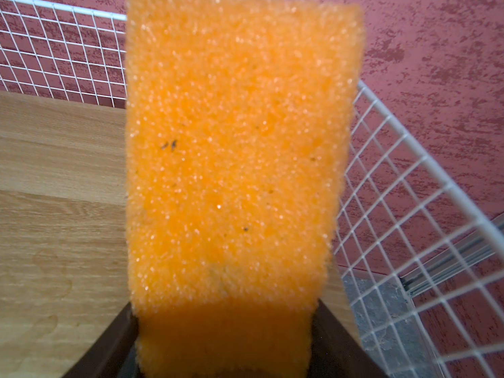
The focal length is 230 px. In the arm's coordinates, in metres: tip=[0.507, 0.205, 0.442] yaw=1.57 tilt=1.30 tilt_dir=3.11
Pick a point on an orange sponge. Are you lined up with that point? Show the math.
Orange sponge: pixel (236, 149)
Going straight down, the gripper lands at: (218, 299)
Offset right in the picture ≈ -0.001 m
Offset up in the picture ≈ 0.013 m
Picture right, in the arm's axes = (cos(yaw), sin(yaw)) = (cos(1.57), sin(1.57)) = (0.001, 1.000)
Picture up, in the arm's axes = (-sin(yaw), cos(yaw)) = (-1.000, 0.001)
Move = offset right * picture right + offset up * picture up = -0.001 * (0.001, 1.000) + 0.013 * (-1.000, 0.001) = (-0.013, -0.001) m
Target = tip + move = (0.507, 0.205) + (-0.013, -0.001) = (0.494, 0.204) m
Length of the move = sqrt((-0.013)^2 + (-0.001)^2) = 0.013 m
Lined up (within 0.02 m)? 0.013 < 0.02, so yes
